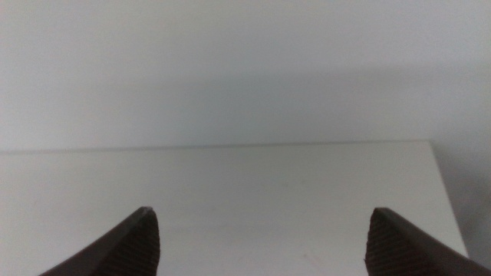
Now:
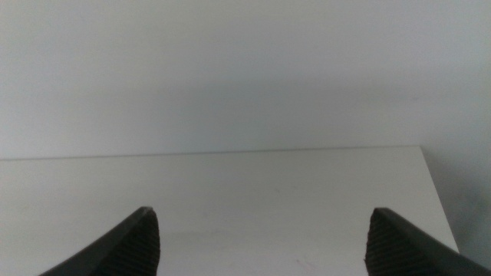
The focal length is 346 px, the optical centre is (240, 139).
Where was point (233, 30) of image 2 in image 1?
[240, 24]
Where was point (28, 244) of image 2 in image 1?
[37, 237]
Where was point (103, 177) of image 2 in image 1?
[109, 171]
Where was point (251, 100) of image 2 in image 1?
[257, 95]
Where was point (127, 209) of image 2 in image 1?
[134, 203]
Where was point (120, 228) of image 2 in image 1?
on the gripper
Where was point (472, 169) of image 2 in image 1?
[480, 163]
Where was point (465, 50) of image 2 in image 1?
[477, 44]
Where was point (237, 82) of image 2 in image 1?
[243, 77]
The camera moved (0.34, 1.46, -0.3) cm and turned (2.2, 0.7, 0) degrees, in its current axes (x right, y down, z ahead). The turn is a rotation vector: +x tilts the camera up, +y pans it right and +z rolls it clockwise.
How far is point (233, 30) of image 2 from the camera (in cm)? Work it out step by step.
Same point in image 1: (240, 24)
Lens distortion: small
With the camera's turn undone = (240, 24) rotated by (-2.2, -0.7, 0) degrees = (236, 39)
Parallax in y = 39 - 30 = 9 px, too small to triangulate
Estimated depth ≈ 50.8 cm
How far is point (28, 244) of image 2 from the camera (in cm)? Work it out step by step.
Same point in image 1: (37, 237)
Lens distortion: small
With the camera's turn undone = (37, 237) rotated by (-2.2, -0.7, 0) degrees = (29, 252)
Parallax in y = 252 - 244 = 8 px, too small to triangulate
Estimated depth ≈ 59.6 cm
